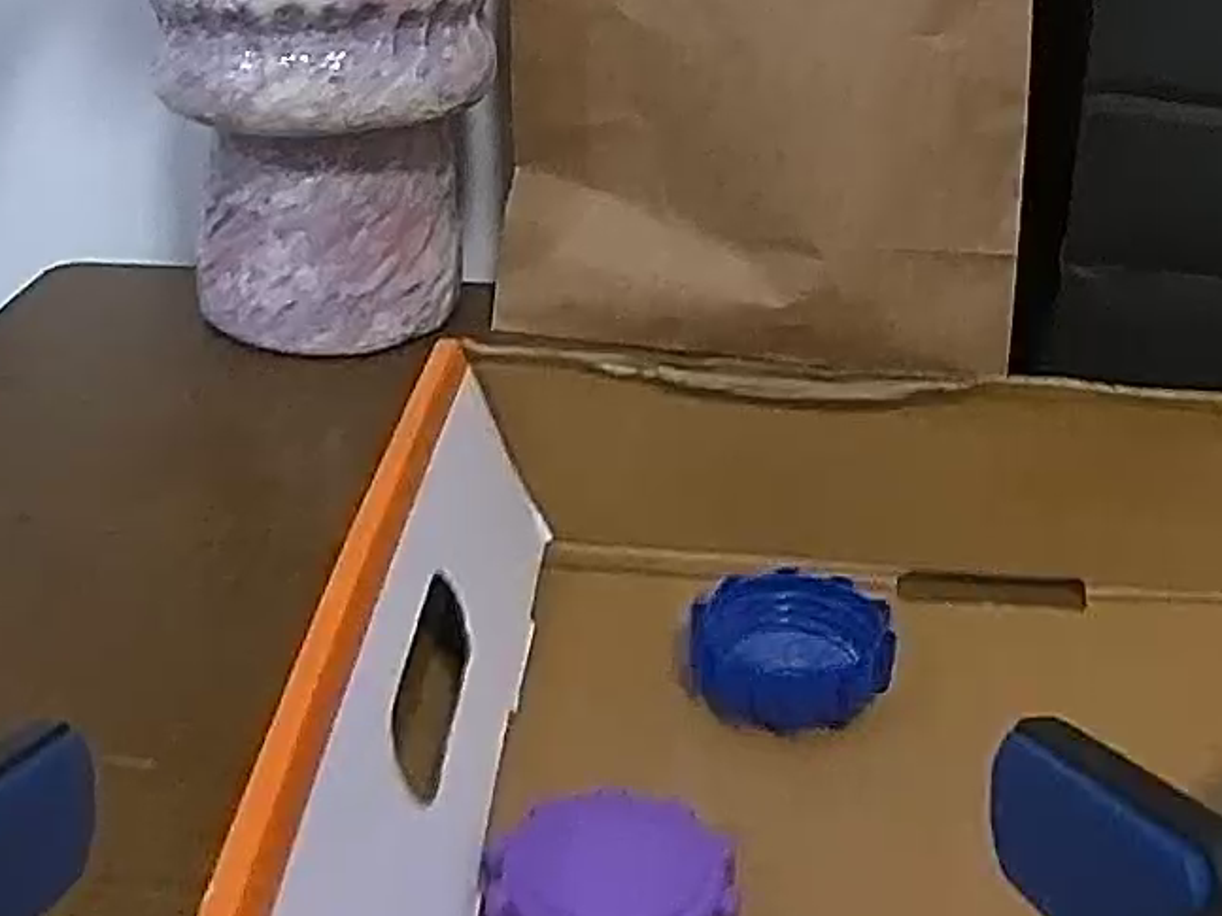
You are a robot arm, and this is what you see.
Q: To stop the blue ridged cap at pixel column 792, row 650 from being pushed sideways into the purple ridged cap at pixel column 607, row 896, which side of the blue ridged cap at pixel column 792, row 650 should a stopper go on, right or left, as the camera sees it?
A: Left.
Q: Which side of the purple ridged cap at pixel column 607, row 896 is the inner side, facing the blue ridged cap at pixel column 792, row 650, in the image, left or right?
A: Right.
